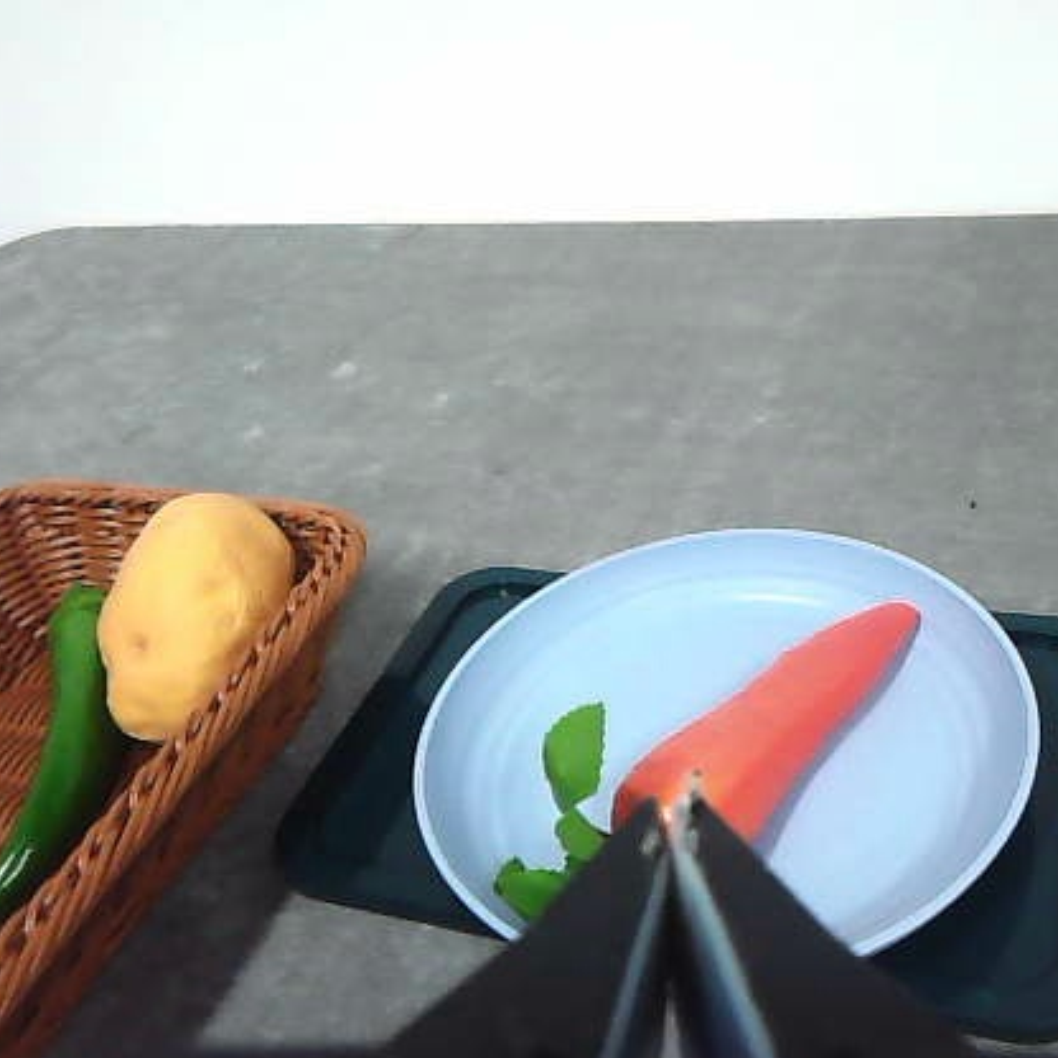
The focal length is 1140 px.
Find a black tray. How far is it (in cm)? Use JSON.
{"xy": [1010, 960], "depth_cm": 32.0}
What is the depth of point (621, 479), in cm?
54.3
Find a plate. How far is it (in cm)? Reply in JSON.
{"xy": [665, 624], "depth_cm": 43.1}
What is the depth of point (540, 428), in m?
0.590
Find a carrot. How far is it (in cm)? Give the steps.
Position in the image: (748, 748)
Opposite edges: (743, 689), (805, 773)
Apparent size = √((805 − 743)² + (773 − 689)²) = 104 px
Real size ≈ 3.3 cm
Depth = focal length × real size ÷ apparent size = 1140 × 3.3 ÷ 104 = 36.2 cm
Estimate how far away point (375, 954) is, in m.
0.358
